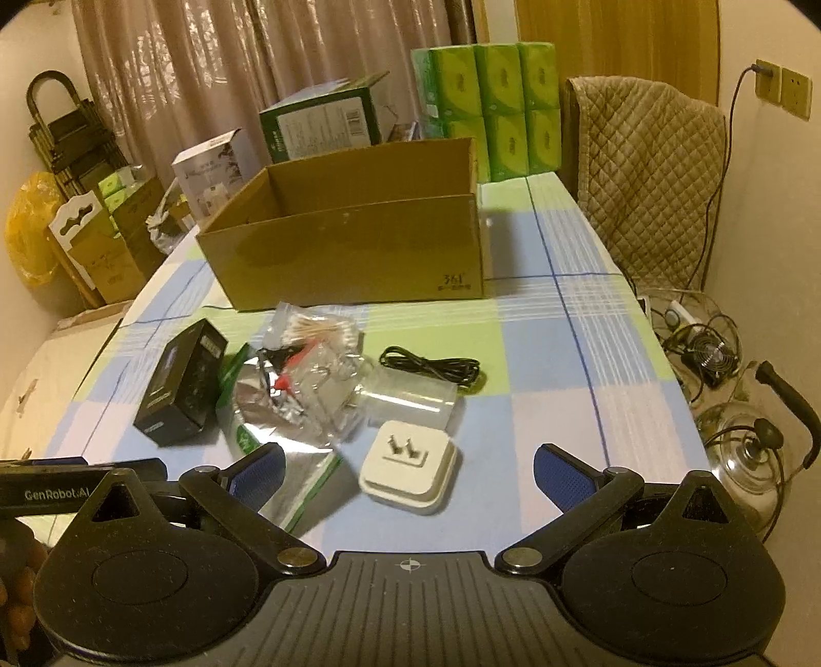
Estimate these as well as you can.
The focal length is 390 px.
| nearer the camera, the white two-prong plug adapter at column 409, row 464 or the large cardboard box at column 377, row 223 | the white two-prong plug adapter |
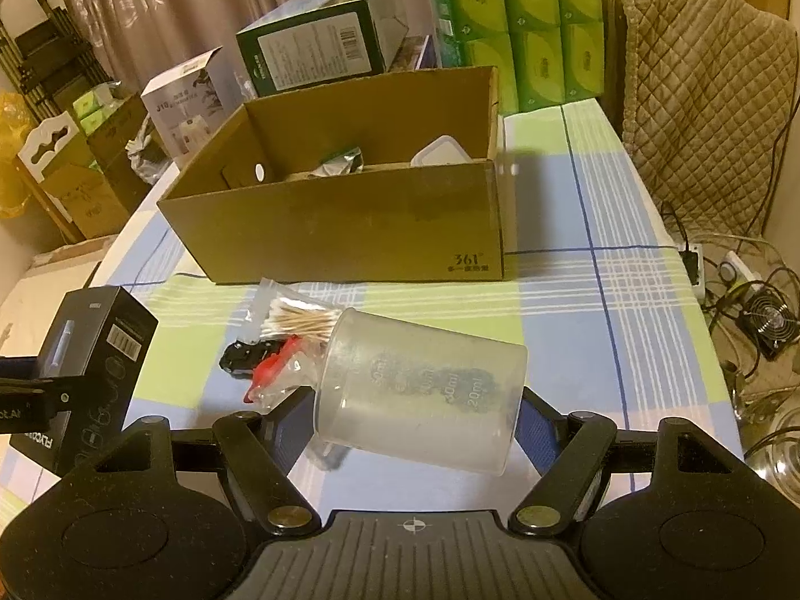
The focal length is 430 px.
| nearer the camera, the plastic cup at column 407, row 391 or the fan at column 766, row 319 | the plastic cup |
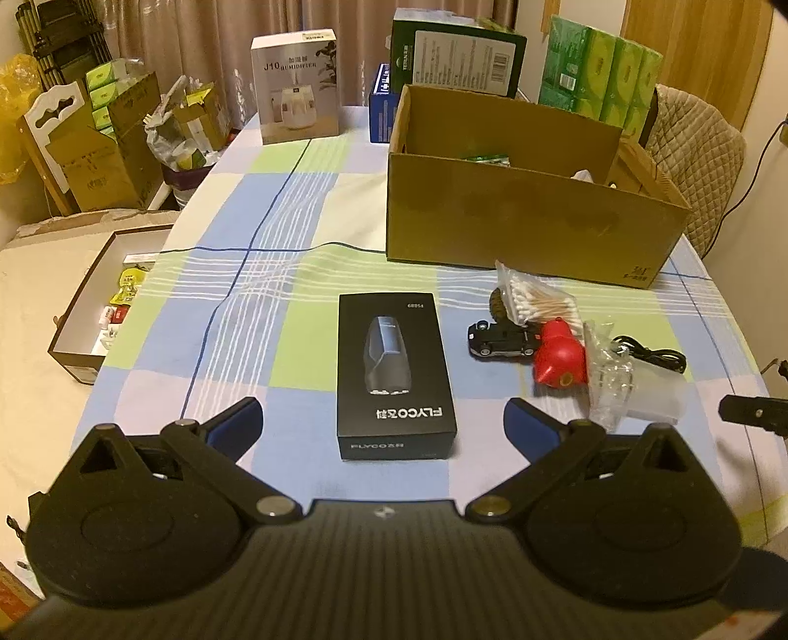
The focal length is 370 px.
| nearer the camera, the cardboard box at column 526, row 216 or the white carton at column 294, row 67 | the cardboard box |
